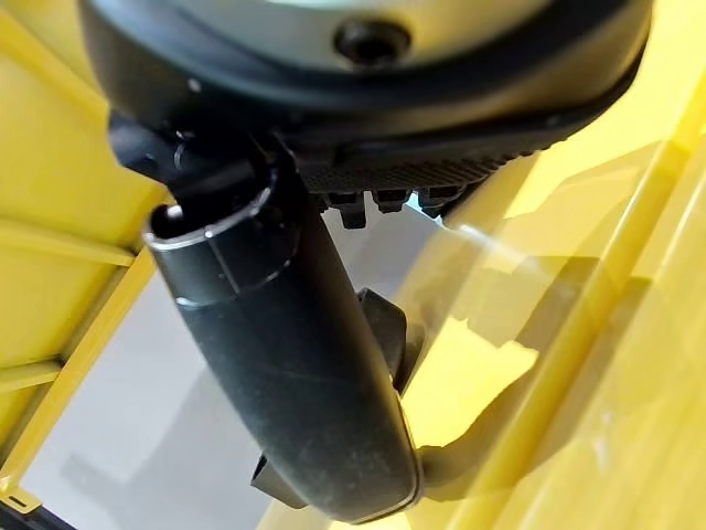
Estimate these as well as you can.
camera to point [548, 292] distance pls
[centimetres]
About 11.2 cm.

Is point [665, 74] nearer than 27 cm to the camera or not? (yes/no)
Yes

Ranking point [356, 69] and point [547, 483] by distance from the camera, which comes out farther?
Farther: point [547, 483]

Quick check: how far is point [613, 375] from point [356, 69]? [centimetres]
That's roughly 9.1 cm.

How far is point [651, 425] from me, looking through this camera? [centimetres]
7.6 cm or so.

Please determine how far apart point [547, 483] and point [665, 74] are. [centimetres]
Around 14.6 cm, point to point.

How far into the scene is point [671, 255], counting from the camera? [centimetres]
The camera is 8.5 cm from point [671, 255].

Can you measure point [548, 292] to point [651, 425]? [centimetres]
About 4.7 cm.

